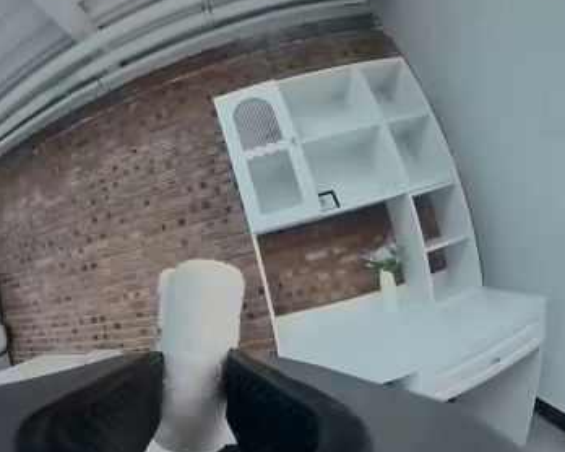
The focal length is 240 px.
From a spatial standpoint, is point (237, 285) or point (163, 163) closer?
point (237, 285)

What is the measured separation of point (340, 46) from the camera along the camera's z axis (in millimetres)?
1484

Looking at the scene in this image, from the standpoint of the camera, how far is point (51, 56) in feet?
3.383

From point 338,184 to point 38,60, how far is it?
2256mm

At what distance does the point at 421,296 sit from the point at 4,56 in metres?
2.929

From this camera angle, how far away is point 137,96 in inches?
52.43

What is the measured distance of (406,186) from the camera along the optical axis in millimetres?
1091

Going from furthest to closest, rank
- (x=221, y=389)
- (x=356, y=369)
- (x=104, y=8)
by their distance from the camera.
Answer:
(x=104, y=8)
(x=356, y=369)
(x=221, y=389)

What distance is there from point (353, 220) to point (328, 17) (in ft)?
4.736

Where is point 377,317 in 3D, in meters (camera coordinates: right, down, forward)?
(0.449, 0.409, 1.124)

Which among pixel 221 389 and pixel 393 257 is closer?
pixel 221 389

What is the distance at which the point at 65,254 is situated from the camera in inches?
46.44

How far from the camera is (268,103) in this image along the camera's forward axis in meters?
1.052

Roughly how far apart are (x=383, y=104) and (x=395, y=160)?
46.3cm

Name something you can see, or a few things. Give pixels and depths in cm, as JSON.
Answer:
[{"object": "small white cylinder", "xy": [198, 353], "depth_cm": 9.6}]

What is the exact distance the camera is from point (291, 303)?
1.293 metres

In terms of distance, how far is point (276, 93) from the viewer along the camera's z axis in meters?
1.058

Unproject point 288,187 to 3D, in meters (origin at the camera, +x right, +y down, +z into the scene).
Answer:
(0.026, -0.157, 1.034)
